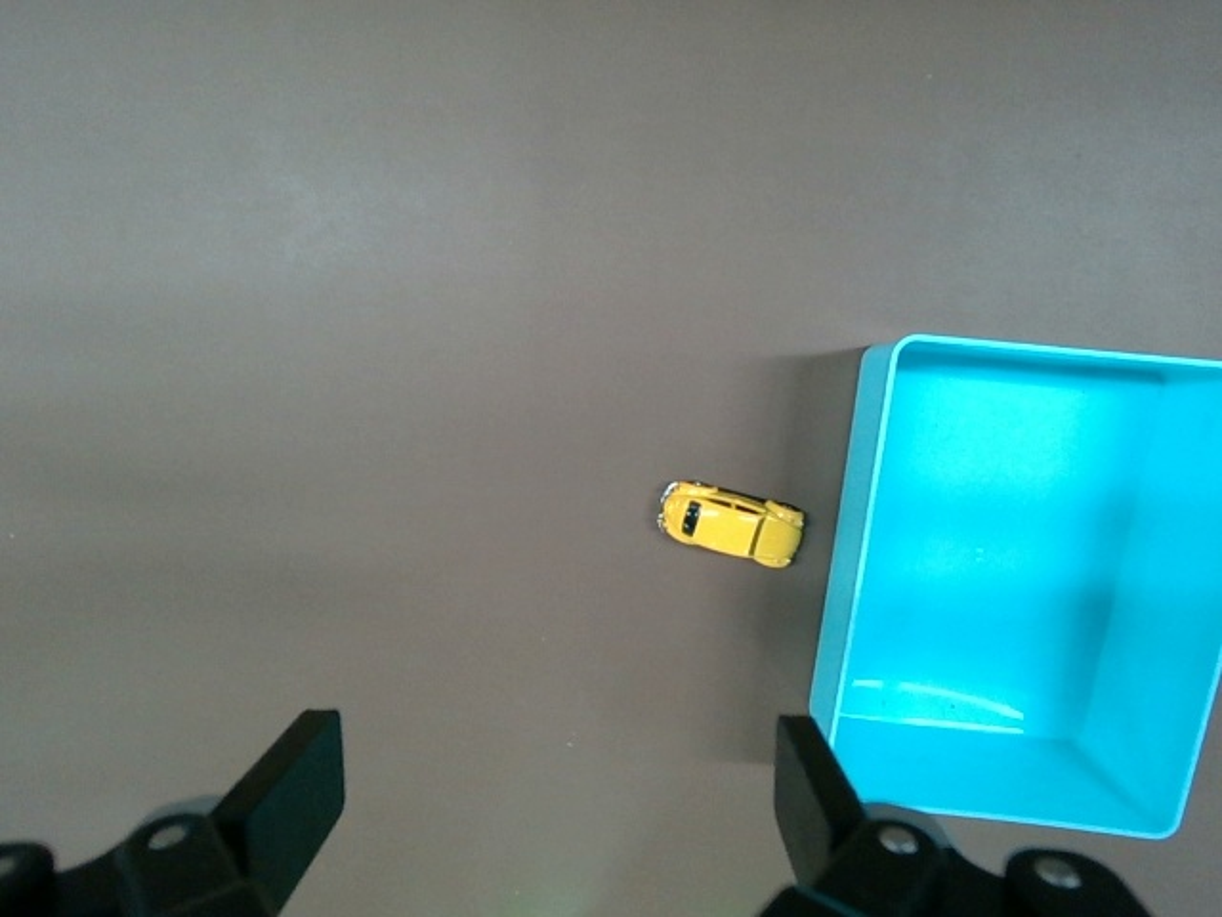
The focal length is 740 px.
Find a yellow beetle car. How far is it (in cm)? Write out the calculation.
Pixel: (711, 516)
Edge pixels: (661, 504), (799, 541)
Apparent span = √((799 - 661)² + (541 - 504)²) = 143 px
True span ≈ 10.7 cm
Depth = focal length · true span / apparent span = 740 · 10.7 / 143 = 55.4 cm
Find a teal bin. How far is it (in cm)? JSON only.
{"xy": [1020, 640], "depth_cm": 58.0}
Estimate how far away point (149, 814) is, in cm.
65.1
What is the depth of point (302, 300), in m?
0.555
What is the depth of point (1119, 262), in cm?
52.1
